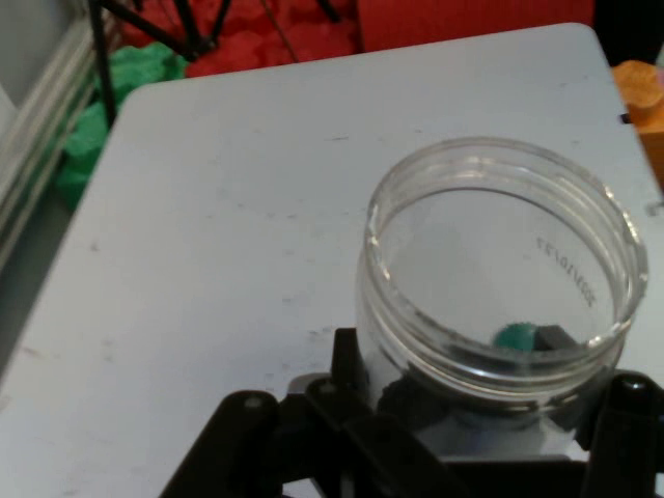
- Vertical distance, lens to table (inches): 17
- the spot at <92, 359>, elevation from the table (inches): 0
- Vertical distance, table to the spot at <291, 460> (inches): 12
